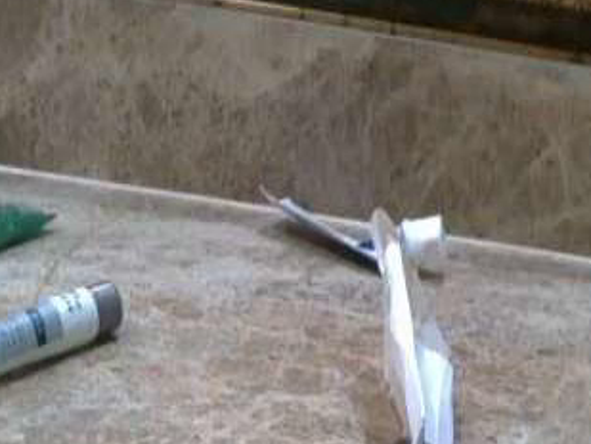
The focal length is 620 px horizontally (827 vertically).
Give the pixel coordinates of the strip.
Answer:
[406,330]

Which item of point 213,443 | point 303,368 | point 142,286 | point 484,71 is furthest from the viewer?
point 484,71

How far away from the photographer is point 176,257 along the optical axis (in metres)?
0.44

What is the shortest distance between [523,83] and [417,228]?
0.471ft

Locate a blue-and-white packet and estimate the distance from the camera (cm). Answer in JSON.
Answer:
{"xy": [328, 228], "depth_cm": 48.2}

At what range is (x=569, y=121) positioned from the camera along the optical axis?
0.50 metres

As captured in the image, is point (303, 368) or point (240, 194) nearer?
point (303, 368)

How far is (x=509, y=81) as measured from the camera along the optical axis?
1.641 feet

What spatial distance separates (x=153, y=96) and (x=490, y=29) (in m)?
0.28

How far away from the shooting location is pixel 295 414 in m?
0.30

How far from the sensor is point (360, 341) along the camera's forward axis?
0.36 m

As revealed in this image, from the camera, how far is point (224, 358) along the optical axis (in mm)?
334

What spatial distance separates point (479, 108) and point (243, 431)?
31.9cm

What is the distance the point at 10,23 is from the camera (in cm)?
55.8

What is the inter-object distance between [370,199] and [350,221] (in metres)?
0.02

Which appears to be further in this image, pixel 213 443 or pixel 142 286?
pixel 142 286

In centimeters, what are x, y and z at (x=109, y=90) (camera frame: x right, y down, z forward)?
(-15.4, -8.2, 55.6)

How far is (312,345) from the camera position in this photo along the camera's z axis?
0.35 m

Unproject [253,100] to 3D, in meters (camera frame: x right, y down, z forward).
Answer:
(-0.034, -0.076, 0.538)
